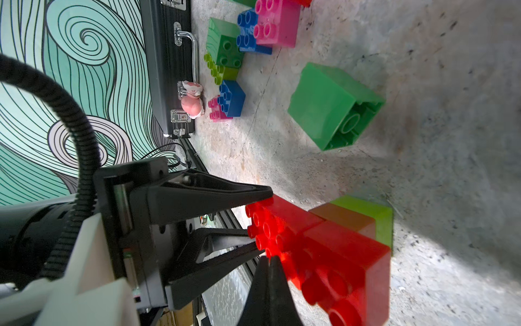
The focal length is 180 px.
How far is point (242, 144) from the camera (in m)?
0.246
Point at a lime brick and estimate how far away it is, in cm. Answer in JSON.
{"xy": [378, 212], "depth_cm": 10.6}
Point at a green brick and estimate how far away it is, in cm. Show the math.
Position in the image: (333, 106)
Edges: (297, 85), (362, 131)
Apparent size = √((362 − 297)² + (131 − 85)²) = 80 px
True size ≈ 4.6 cm
Distance = focal length × true size ÷ apparent size = 180 × 4.6 ÷ 80 = 10.3 cm
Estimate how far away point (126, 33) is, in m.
0.496
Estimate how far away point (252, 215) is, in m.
0.138
